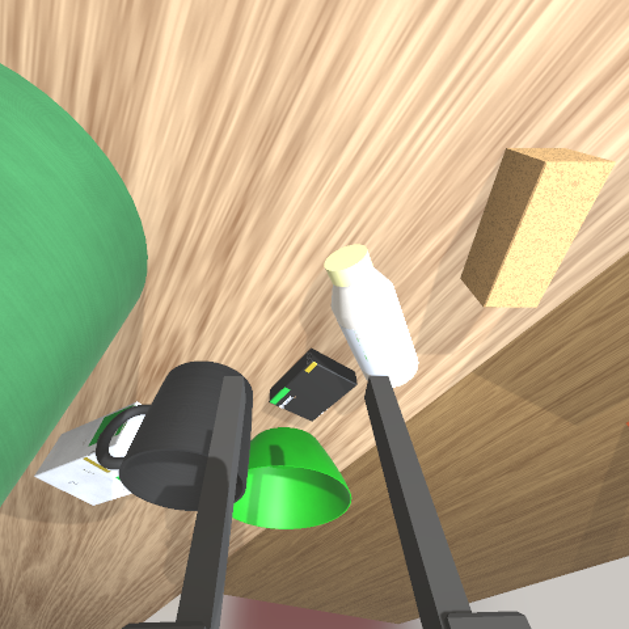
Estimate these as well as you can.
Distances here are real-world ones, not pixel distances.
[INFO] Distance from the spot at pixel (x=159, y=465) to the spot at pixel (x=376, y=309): 24.5 cm
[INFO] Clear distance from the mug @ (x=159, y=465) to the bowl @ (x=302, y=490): 0.5 cm
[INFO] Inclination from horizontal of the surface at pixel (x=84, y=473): 0°
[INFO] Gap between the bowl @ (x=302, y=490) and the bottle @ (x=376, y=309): 10.4 cm
